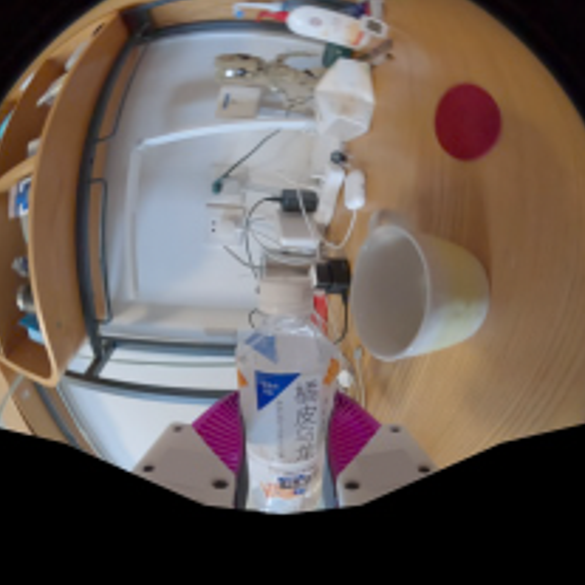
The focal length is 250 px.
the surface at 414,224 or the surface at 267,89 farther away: The surface at 267,89.
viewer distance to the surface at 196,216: 48.6 cm.
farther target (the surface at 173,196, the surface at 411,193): The surface at 173,196.
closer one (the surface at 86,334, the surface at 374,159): The surface at 374,159.
